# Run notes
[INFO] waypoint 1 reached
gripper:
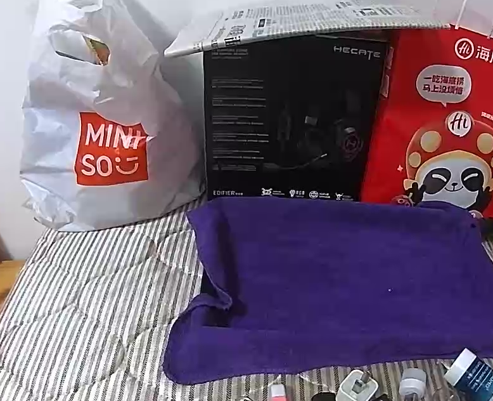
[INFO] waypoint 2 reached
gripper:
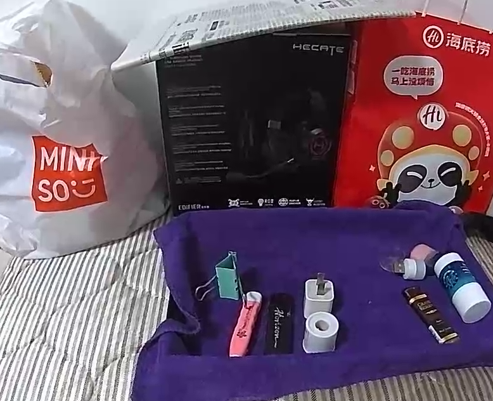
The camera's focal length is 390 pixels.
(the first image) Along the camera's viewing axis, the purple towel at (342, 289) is 39.3 cm out.
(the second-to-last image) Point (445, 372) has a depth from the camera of 30.5 cm.
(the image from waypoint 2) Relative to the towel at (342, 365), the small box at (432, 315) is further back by 6.2 cm.
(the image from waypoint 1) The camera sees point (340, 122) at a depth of 46.8 cm.
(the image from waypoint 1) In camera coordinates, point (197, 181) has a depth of 53.0 cm.
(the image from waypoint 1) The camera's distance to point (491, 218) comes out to 48.5 cm.
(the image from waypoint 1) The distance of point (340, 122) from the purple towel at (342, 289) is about 20.6 cm.
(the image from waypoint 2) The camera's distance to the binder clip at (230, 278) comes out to 36.6 cm.
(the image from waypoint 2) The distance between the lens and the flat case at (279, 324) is 33.7 cm.
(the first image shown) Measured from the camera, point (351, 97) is 44.9 cm away.
